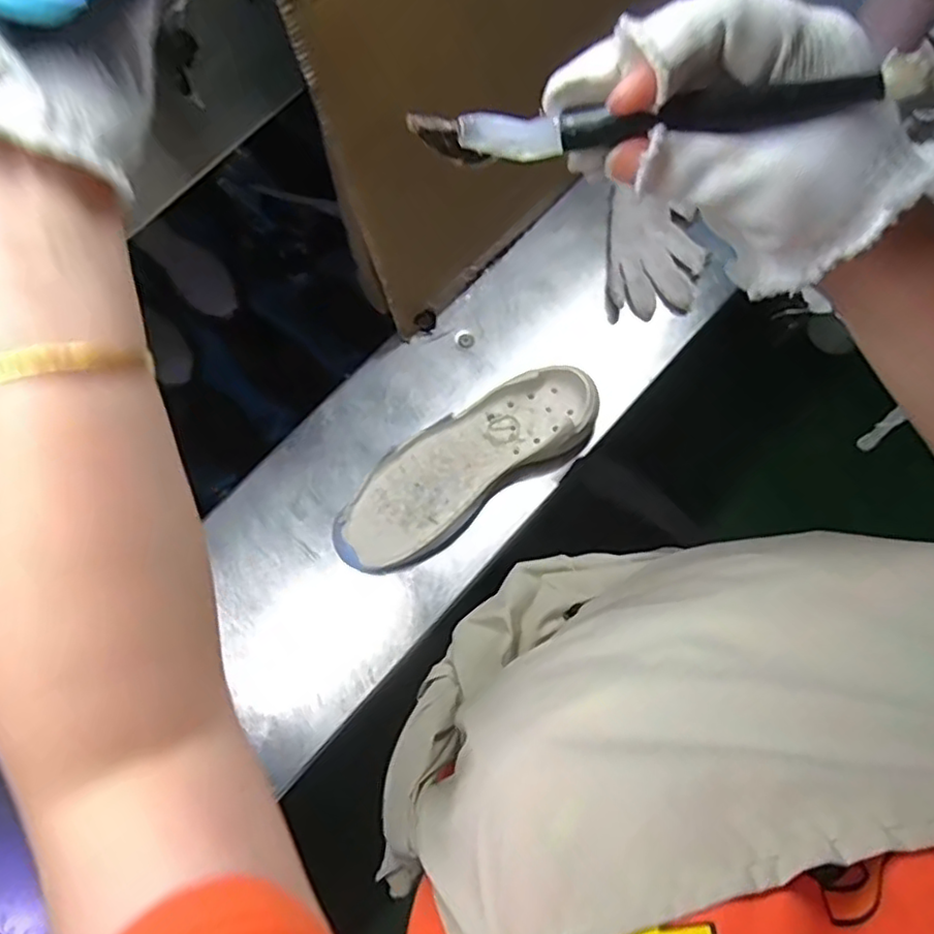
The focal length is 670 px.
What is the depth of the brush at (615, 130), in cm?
23.1
